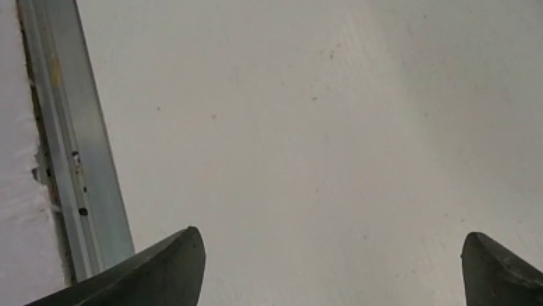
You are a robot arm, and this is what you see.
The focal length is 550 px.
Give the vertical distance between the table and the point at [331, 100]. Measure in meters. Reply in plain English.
The point at [331, 100] is 0.000 m above the table.
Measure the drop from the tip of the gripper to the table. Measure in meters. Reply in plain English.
The tool tip's height over the table is 0.170 m.
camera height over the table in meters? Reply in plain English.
The lens's height over the table is 0.318 m.
